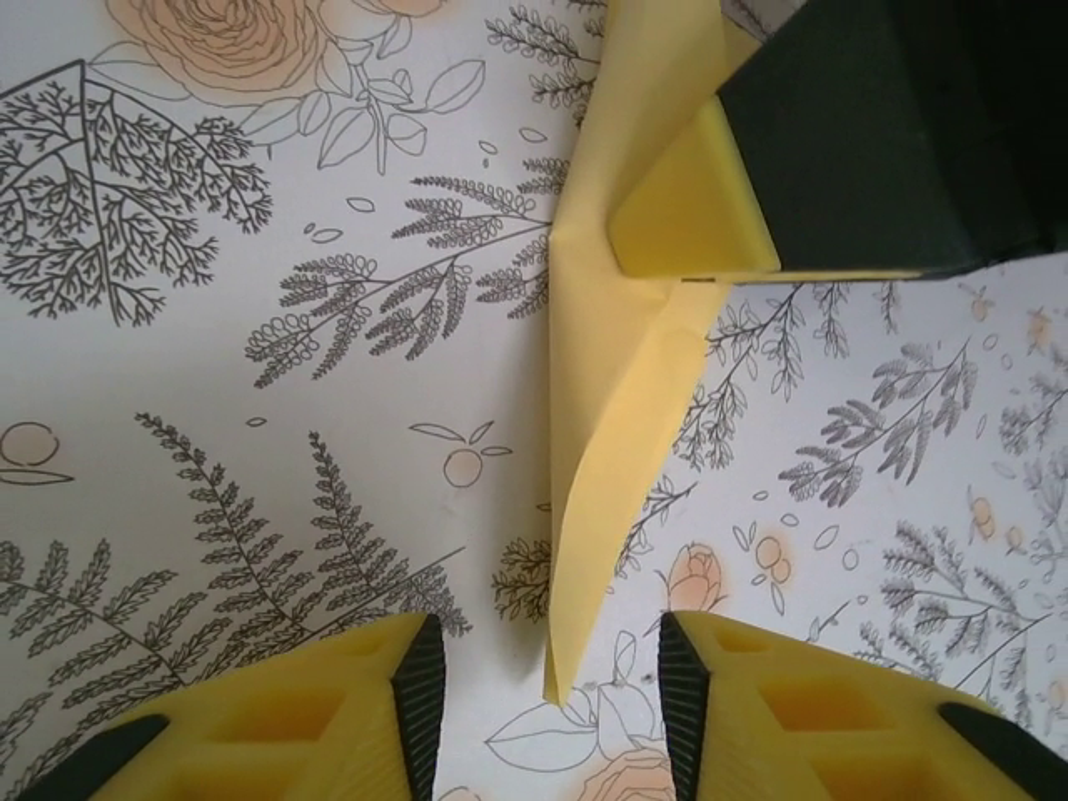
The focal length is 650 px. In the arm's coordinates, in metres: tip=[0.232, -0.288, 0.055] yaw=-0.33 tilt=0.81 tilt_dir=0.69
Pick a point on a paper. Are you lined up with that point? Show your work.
Paper: pixel (621, 392)
Spot straight below the gripper: (452, 613)
Gap right in the image: about 0.035 m
Gap up in the image: about 0.047 m
Image right, in the arm's axes = (cos(yaw), sin(yaw)) = (cos(-0.33), sin(-0.33)) = (0.946, -0.324)
Image up, in the arm's axes = (-sin(yaw), cos(yaw)) = (0.324, 0.946)
Move = gap right * image right + gap up * image up = 0.035 * (0.946, -0.324) + 0.047 * (0.324, 0.946) = (0.048, 0.033) m
New position = tip + move = (0.232, -0.288) + (0.048, 0.033) = (0.280, -0.255) m
Distance to move = sqrt(0.048^2 + 0.033^2) = 0.058 m
Lined up (within 0.02 m)? 0.058 >= 0.02, so no
